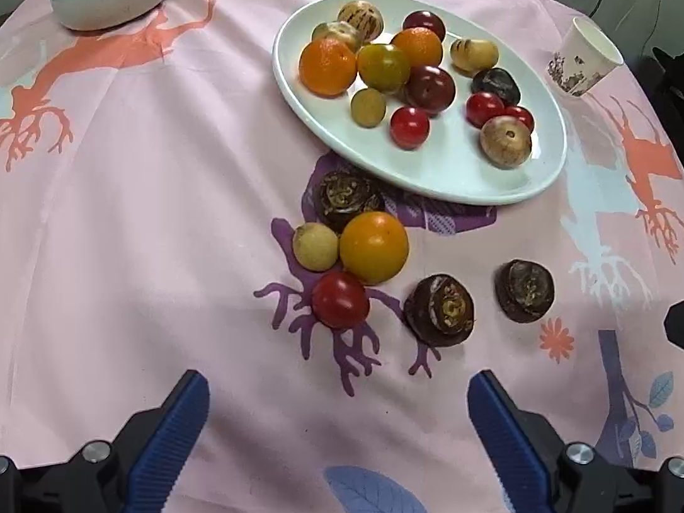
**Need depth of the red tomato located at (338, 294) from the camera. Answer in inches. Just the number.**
8.1

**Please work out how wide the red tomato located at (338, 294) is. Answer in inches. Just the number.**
1.2

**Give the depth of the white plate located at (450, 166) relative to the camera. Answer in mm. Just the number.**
275

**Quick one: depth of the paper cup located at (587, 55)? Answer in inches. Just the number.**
11.7

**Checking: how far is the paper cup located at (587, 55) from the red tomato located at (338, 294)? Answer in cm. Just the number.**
36.7

